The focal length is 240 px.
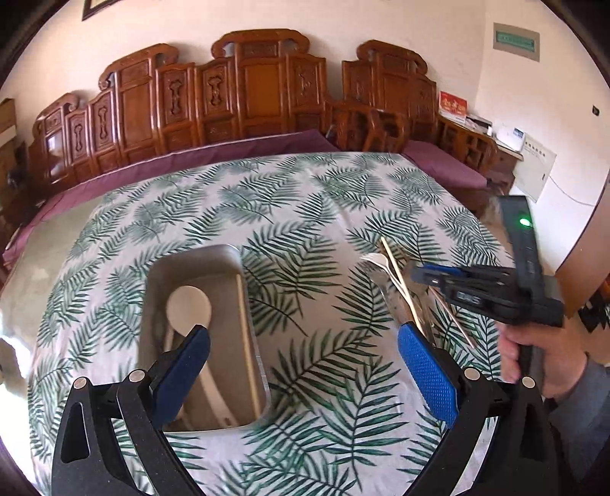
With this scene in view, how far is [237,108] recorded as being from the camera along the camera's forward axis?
99.5 centimetres

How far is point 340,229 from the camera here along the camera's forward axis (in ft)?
1.29

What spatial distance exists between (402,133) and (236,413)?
0.92m

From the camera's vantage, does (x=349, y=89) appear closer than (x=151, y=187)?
No

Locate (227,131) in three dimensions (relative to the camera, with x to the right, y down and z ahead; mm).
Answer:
(-407, -674, 1048)

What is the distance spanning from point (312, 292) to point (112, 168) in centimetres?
141.2

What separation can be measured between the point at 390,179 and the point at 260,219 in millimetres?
358

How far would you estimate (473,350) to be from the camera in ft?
0.77

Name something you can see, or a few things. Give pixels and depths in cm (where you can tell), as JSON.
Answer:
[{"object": "spoon", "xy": [189, 303], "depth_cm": 24.8}, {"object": "chopstick", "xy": [247, 343]}]

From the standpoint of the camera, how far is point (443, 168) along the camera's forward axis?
90.5cm

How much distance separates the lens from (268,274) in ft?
1.04

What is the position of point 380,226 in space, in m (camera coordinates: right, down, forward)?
(0.136, -0.059, 0.402)

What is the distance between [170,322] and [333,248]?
0.820ft

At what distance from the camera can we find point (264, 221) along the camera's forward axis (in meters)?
0.40

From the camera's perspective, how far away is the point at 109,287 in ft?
0.92

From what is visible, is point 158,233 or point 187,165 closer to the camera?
point 158,233

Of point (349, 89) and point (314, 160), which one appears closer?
point (314, 160)

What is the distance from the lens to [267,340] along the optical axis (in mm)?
250
